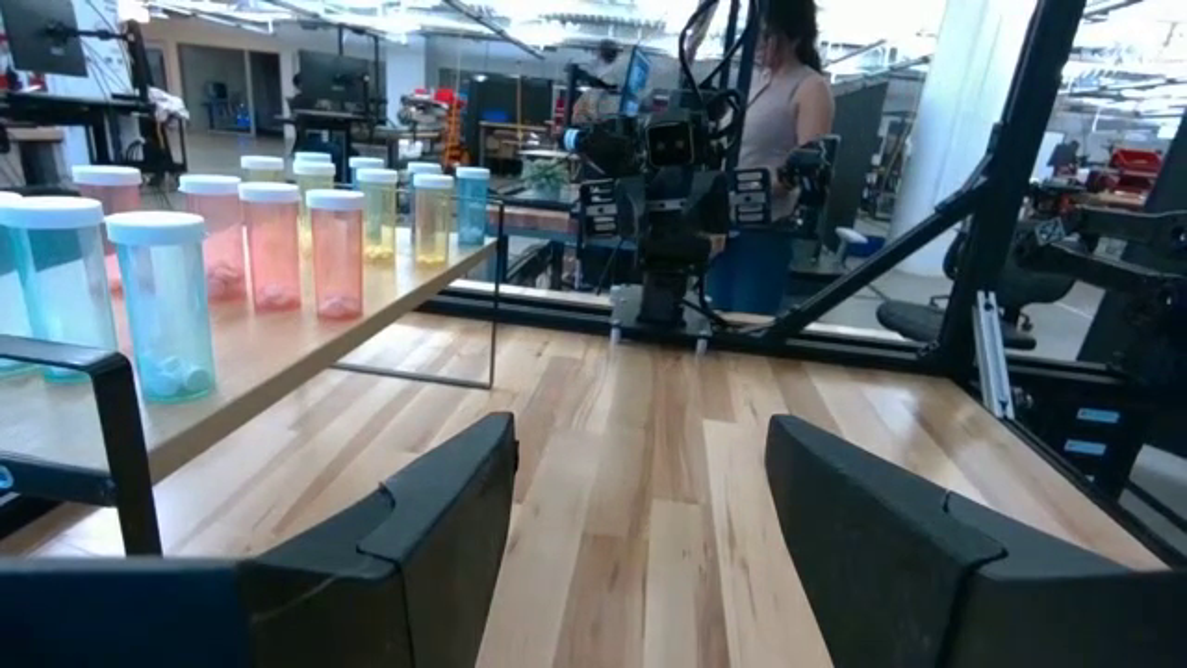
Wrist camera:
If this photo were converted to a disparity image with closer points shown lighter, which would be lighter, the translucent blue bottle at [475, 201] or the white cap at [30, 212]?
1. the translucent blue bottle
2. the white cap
2.
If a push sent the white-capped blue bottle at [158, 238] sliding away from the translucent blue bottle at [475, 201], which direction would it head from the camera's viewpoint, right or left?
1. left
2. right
1.
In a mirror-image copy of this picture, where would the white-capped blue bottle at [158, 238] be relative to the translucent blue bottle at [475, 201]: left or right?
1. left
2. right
2.
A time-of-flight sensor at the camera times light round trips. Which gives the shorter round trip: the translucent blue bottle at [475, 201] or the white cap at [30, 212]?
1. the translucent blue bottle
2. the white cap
2.
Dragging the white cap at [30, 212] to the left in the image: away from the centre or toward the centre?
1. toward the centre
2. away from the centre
2.
